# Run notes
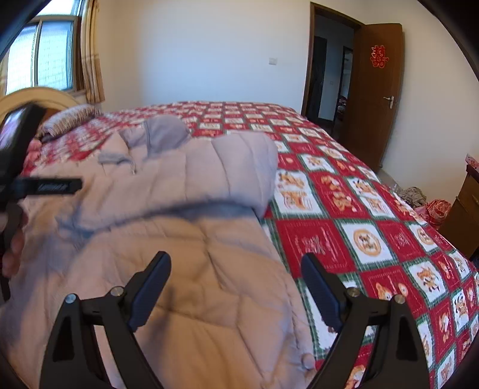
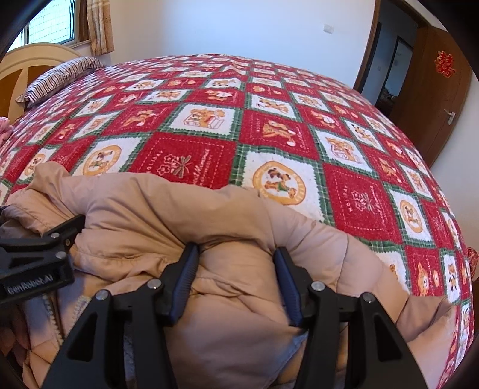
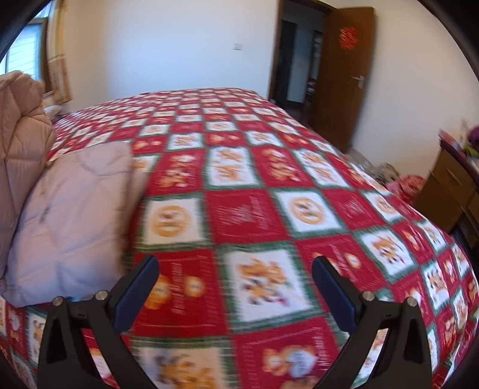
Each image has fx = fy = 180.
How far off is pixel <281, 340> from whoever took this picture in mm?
approx. 134 millimeters
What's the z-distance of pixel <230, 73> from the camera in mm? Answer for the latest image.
approx. 1740 millimeters
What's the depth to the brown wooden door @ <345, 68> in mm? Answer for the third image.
approx. 1407 millimeters
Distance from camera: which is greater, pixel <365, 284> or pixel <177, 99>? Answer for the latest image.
pixel <177, 99>
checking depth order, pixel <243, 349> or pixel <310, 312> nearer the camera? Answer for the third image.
pixel <243, 349>
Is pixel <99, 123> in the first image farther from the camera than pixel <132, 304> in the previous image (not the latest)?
yep
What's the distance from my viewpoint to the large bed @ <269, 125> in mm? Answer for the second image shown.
approx. 224 millimeters
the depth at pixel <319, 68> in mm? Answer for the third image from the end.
approx. 2592 millimeters
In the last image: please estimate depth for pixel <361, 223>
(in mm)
approx. 251 millimeters
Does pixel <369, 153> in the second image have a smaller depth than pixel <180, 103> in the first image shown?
yep
